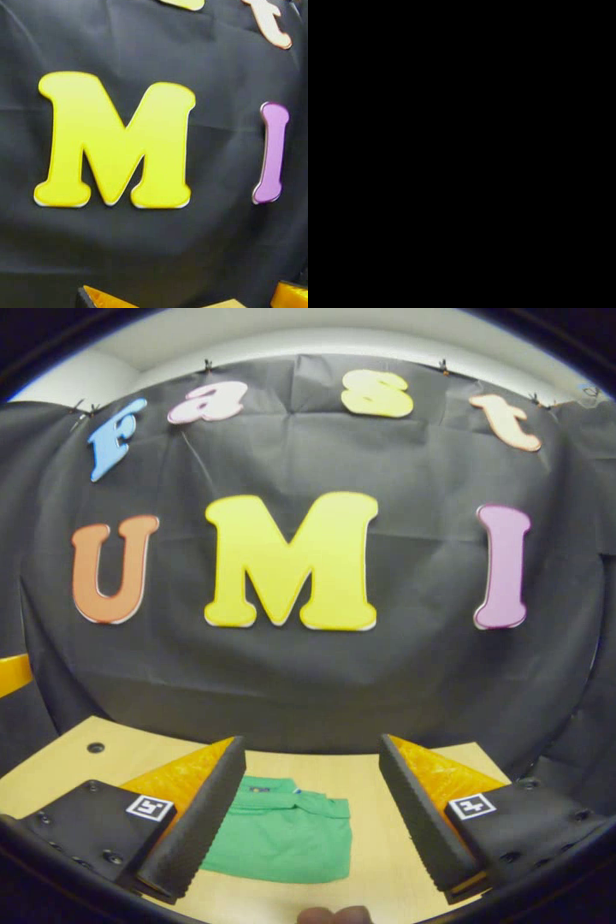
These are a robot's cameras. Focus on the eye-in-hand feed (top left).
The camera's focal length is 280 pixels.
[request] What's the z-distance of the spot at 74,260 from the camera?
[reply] roughly 51.1 cm
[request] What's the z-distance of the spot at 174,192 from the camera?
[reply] roughly 61.5 cm
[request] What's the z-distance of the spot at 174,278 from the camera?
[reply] roughly 62.5 cm
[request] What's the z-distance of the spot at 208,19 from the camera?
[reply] roughly 75.3 cm
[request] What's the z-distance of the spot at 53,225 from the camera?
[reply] roughly 49.4 cm
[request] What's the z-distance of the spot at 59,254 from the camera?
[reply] roughly 49.7 cm
